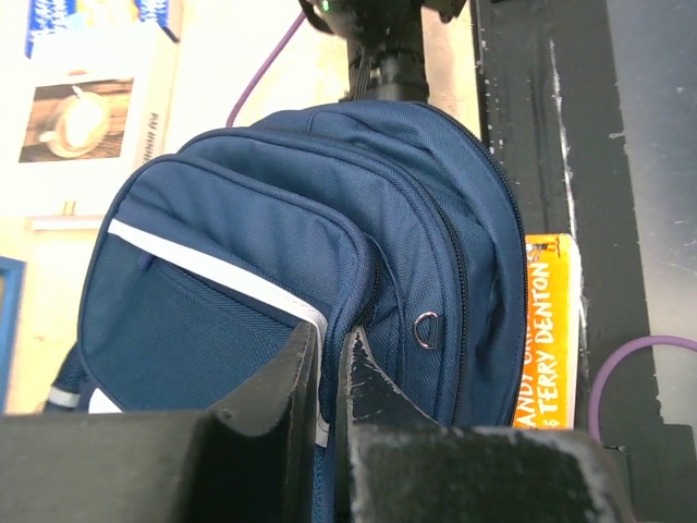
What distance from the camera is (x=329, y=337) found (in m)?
0.139

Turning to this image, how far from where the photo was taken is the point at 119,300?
0.748 ft

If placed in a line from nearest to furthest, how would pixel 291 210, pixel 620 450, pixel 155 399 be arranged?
pixel 291 210, pixel 155 399, pixel 620 450

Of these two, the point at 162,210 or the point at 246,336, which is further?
the point at 162,210

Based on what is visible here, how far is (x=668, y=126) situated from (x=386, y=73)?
9.86 inches

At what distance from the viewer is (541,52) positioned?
0.392 metres

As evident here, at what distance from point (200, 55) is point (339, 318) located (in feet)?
1.515

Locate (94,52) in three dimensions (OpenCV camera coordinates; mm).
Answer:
(-289, -235, 464)

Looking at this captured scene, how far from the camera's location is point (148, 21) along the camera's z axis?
479mm

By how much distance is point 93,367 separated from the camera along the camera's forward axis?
0.783 feet

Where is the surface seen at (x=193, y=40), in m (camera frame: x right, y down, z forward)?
(-0.190, -0.262, 0.491)

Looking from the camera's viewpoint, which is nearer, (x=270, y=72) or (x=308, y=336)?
(x=308, y=336)

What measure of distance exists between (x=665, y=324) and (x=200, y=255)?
339 millimetres

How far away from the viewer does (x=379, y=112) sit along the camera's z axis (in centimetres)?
18.9

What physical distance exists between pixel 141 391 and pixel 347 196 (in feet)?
0.477

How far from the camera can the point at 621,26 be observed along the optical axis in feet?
1.245

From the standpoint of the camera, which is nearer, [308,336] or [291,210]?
[308,336]

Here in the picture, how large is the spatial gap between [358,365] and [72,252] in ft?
1.566

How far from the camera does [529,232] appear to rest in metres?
0.362

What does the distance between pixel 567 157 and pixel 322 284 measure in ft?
0.984

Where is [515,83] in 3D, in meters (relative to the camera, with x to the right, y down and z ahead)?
(0.149, -0.169, 0.393)

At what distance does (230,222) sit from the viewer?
0.635 ft

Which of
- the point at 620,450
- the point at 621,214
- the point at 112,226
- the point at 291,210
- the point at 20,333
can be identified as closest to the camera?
the point at 291,210
